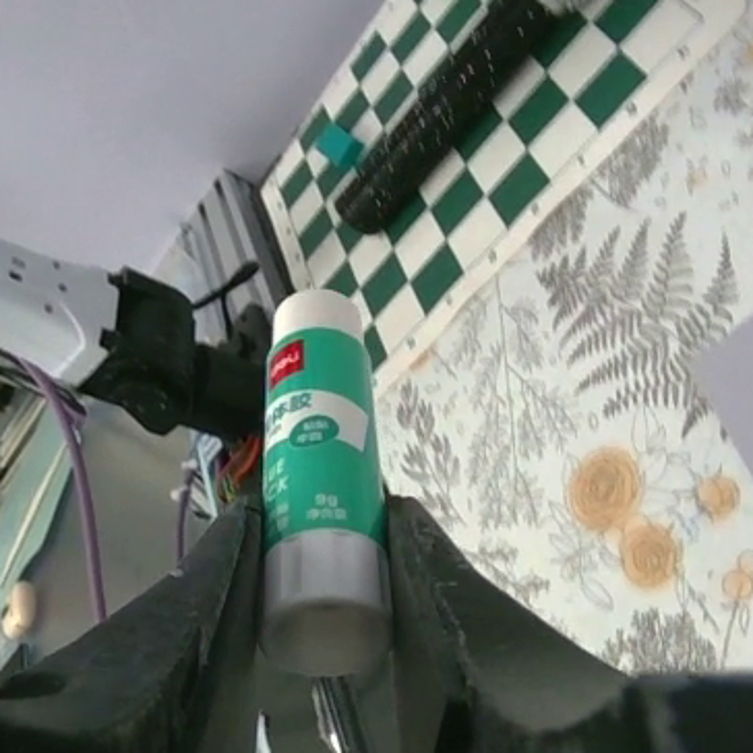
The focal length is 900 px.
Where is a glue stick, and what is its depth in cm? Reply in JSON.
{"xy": [327, 607], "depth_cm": 12.0}
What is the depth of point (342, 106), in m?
0.734
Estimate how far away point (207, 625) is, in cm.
9.0
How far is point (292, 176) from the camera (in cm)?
75.9
